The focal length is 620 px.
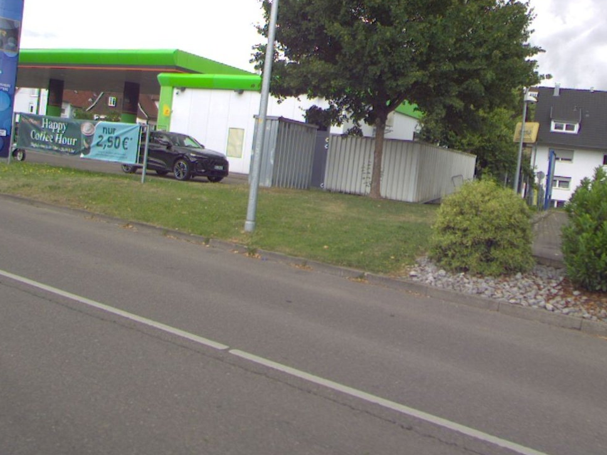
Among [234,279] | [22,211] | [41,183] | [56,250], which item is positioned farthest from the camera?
[41,183]

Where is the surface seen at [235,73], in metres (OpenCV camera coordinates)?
(-3.55, -7.84, 32.26)

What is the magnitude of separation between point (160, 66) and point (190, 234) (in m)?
20.6

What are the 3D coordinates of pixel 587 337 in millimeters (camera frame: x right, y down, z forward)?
(3313, 1228, 7144)

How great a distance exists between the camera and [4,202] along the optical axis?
13.6 meters

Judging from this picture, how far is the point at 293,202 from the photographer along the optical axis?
46.7 ft

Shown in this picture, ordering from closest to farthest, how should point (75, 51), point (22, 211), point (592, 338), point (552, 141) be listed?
point (592, 338)
point (22, 211)
point (75, 51)
point (552, 141)

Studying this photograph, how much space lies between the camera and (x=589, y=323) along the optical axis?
7.33 metres

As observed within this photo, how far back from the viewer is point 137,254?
916 cm

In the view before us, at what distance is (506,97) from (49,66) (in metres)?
28.0

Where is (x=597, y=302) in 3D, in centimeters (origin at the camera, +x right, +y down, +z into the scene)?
(383, 93, 794)

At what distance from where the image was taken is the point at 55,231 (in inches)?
414

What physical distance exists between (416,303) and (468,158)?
15.3 metres

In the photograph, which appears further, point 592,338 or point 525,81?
point 525,81

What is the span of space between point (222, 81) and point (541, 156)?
44165 millimetres

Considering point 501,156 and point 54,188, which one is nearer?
point 54,188

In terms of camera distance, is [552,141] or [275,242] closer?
[275,242]

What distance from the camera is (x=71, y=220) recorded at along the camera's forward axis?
1201 cm

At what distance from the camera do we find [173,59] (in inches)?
1135

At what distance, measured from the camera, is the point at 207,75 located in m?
27.8

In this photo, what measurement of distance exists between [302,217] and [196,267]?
4.12 metres

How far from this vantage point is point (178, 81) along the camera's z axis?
28722mm

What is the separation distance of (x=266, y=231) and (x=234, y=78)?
16.9m
